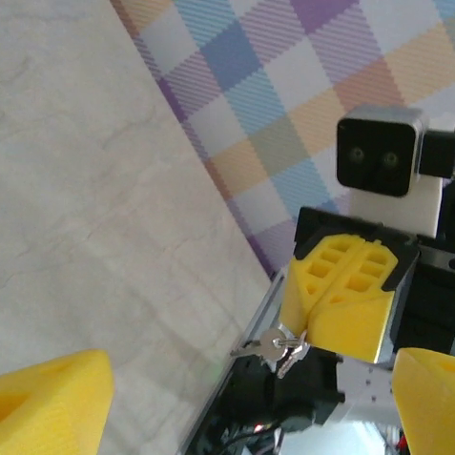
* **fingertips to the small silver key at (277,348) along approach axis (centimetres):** 5
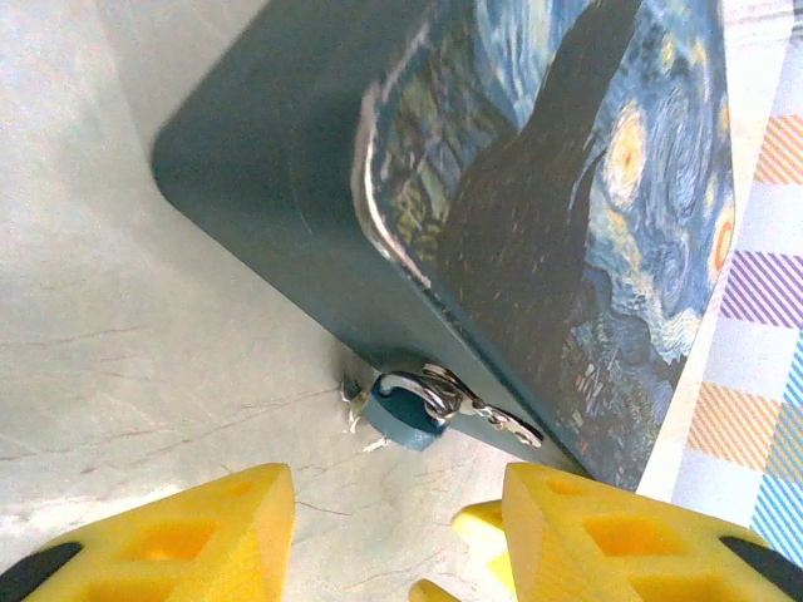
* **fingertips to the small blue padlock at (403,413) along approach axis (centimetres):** 5
